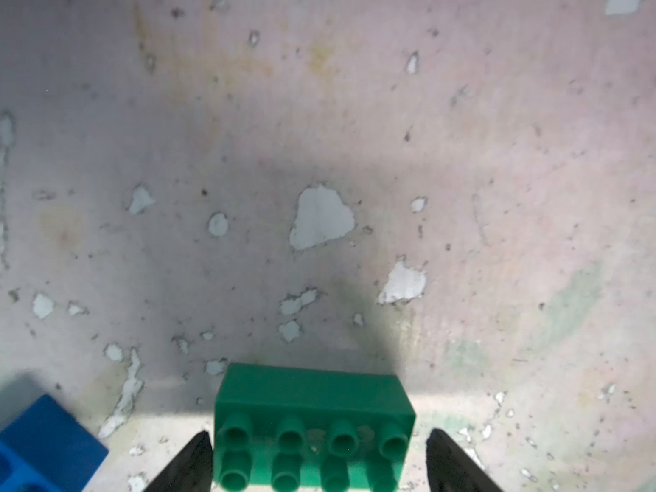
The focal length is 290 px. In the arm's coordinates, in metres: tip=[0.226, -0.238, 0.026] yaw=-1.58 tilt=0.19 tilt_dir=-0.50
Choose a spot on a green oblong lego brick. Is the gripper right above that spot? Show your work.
Green oblong lego brick: pixel (313, 425)
Spot straight below the gripper: (319, 434)
Error right in the picture ≈ -0.002 m
Error up in the picture ≈ 0.008 m
Picture right, in the arm's axes = (cos(yaw), sin(yaw)) = (cos(-1.58), sin(-1.58)) = (-0.009, -1.000)
Picture up, in the arm's axes = (-sin(yaw), cos(yaw)) = (1.000, -0.009)
Move = error right * picture right + error up * picture up = -0.002 * (-0.009, -1.000) + 0.008 * (1.000, -0.009) = (0.008, 0.002) m
Goal = tip + move = (0.226, -0.238) + (0.008, 0.002) = (0.234, -0.236) m
Distance to move = sqrt(0.008^2 + 0.002^2) = 0.008 m
Lined up (within 0.02 m)? 0.008 < 0.02, so yes
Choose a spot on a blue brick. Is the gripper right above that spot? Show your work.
Blue brick: pixel (18, 454)
Spot straight below the gripper: (319, 434)
Error right in the picture ≈ -0.093 m
Error up in the picture ≈ 0.002 m
Picture right, in the arm's axes = (cos(yaw), sin(yaw)) = (cos(-1.58), sin(-1.58)) = (-0.009, -1.000)
Picture up, in the arm's axes = (-sin(yaw), cos(yaw)) = (1.000, -0.009)
Move = error right * picture right + error up * picture up = -0.093 * (-0.009, -1.000) + 0.002 * (1.000, -0.009) = (0.003, 0.093) m
Goal = tip + move = (0.226, -0.238) + (0.003, 0.093) = (0.229, -0.145) m
Distance to move = sqrt(0.003^2 + 0.093^2) = 0.093 m
Lined up (within 0.02 m)? 0.093 >= 0.02, so no
